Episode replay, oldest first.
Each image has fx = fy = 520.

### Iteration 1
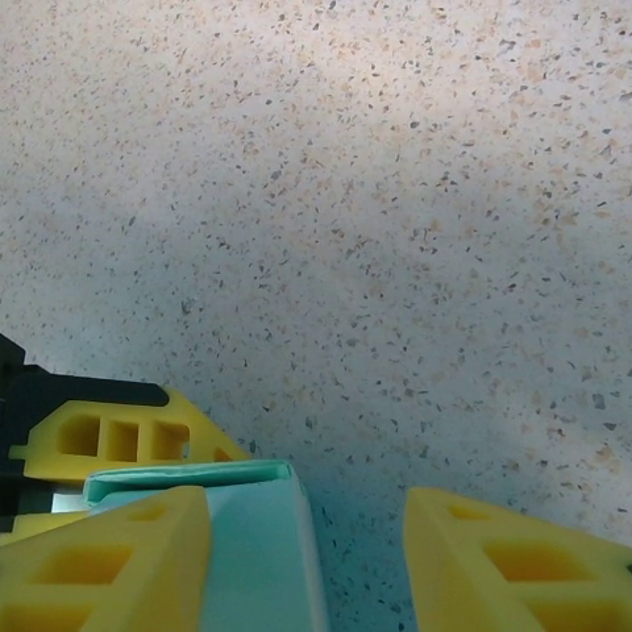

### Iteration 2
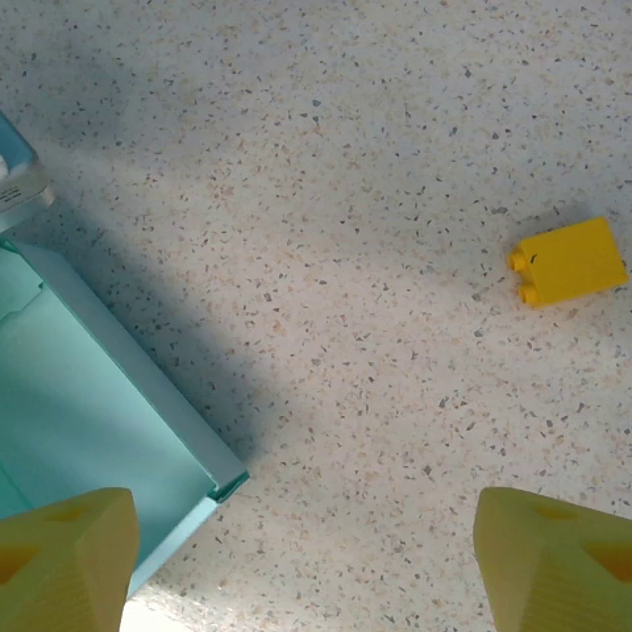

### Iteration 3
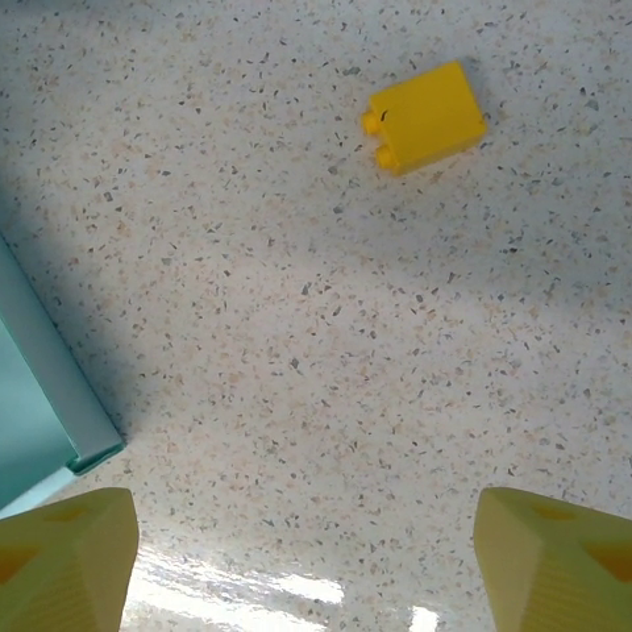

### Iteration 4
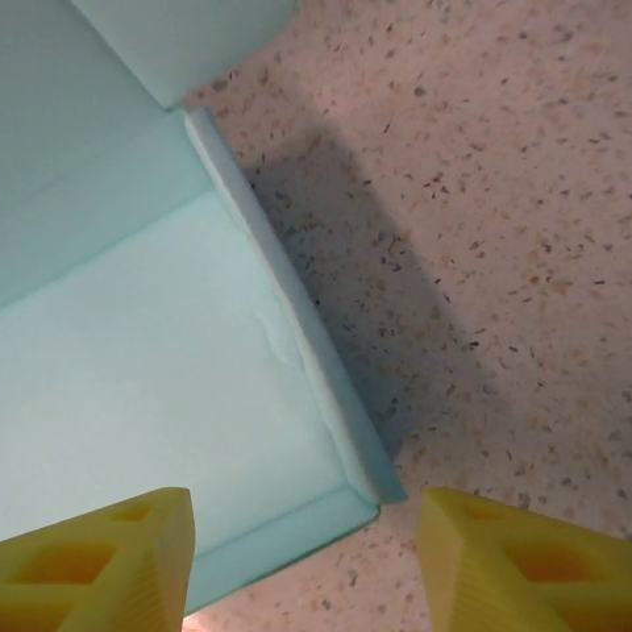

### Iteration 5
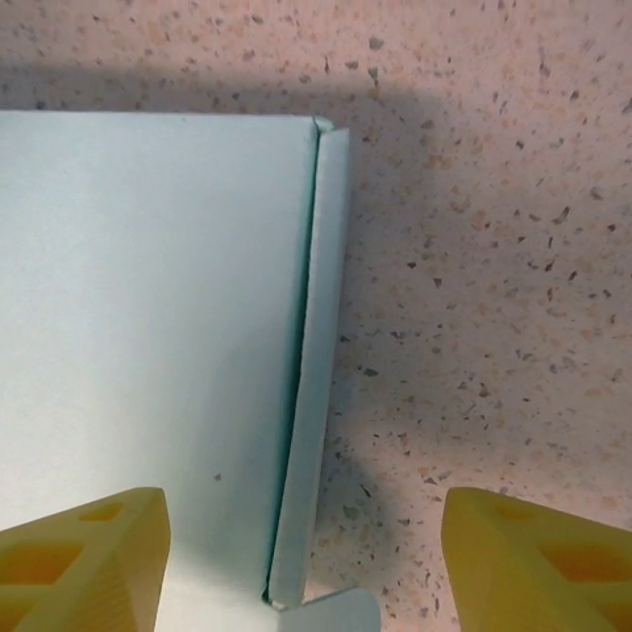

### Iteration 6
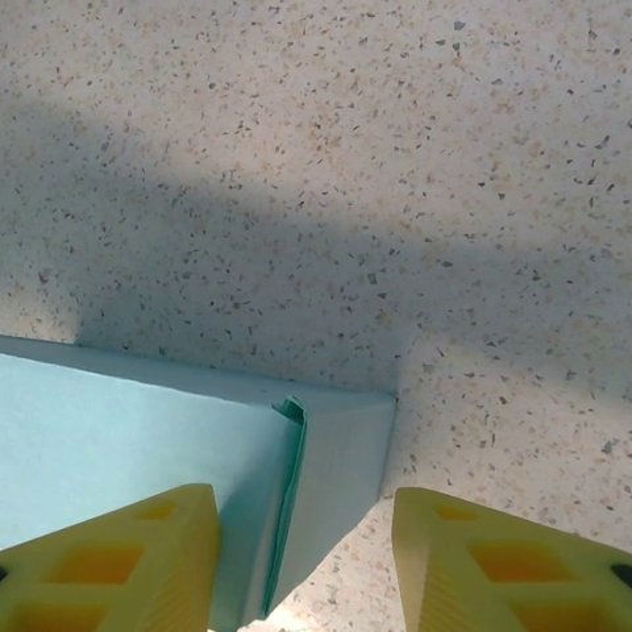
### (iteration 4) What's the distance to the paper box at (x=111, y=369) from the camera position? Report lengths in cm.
The paper box at (x=111, y=369) has a depth from the camera of 16.1 centimeters.

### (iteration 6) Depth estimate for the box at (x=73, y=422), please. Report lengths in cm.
The estimated depth of the box at (x=73, y=422) from the camera is 11.6 centimeters.

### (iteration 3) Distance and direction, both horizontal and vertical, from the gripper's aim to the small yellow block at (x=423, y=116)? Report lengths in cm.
To center the small yellow block at (x=423, y=116) on the tool axis, the gripper moves 4.8 centimeters to the right and 5.5 centimeters up.

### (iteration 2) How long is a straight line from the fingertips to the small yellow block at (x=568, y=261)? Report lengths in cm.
The straight-line distance between the gripper tips and the small yellow block at (x=568, y=261) is 18.9 centimeters.

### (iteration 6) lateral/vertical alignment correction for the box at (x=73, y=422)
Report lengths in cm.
Lining the jaws up with the box at (x=73, y=422) requires a translation of 5.2 centimeters to the left and 0.0 centimeters up.

